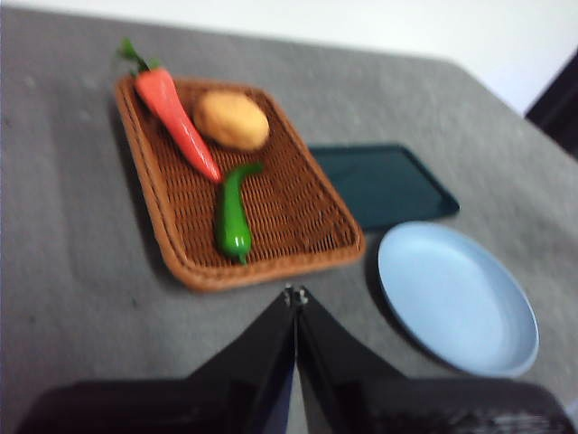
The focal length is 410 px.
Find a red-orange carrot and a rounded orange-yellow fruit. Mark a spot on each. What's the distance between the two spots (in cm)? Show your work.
Red-orange carrot: at (176, 122), depth ≈ 43.6 cm
Rounded orange-yellow fruit: at (232, 120), depth ≈ 46.4 cm
Offset in the image plane ≈ 5.6 cm
Depth offset = 46.4 − 43.6 = 2.8 cm
Total distance = √(offset in the image plane² + depth offset²) = √(5.6² + 2.8²) = 6.3 cm
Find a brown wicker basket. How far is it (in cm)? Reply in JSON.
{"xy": [163, 218], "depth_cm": 33.8}
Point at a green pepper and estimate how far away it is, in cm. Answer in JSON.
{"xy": [232, 214], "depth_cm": 39.6}
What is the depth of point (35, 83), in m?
0.48
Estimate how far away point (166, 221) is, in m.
0.34
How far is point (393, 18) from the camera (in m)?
0.91
